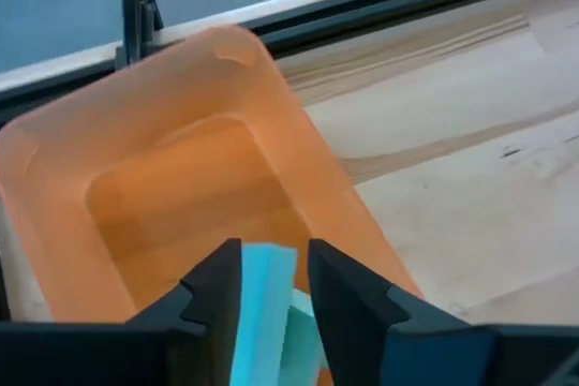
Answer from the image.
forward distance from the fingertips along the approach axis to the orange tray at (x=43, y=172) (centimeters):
7
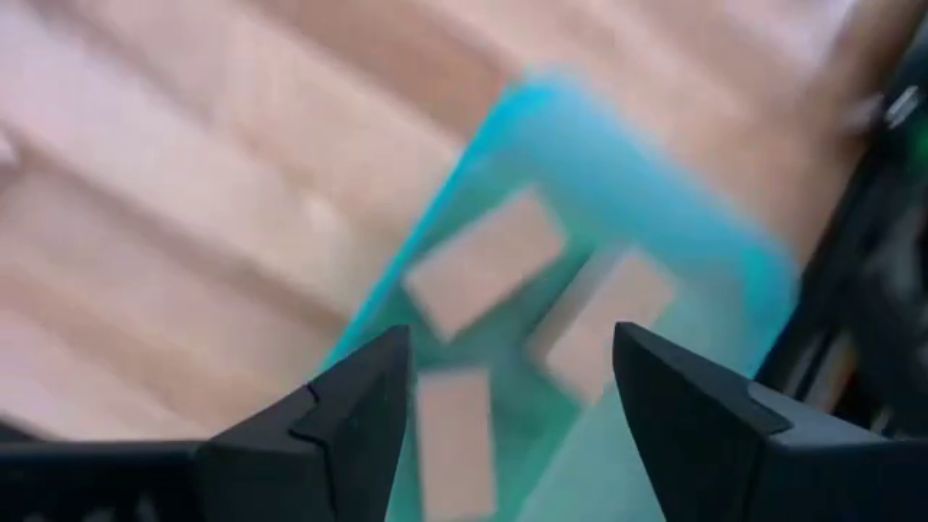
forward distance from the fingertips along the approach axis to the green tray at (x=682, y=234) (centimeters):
13
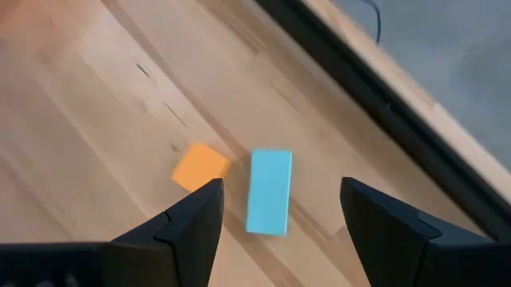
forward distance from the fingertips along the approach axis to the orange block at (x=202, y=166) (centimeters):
7
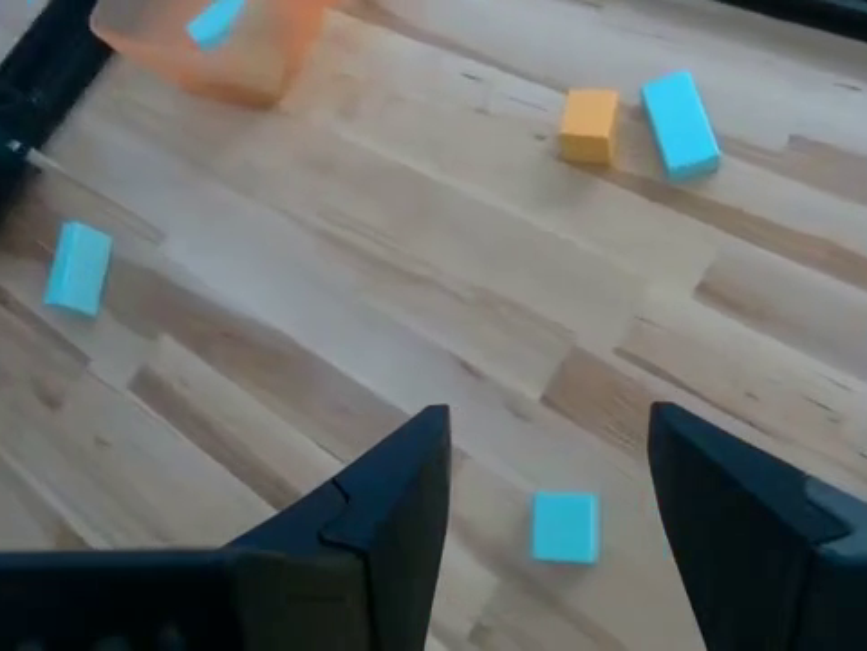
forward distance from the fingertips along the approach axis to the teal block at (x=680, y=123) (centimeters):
26
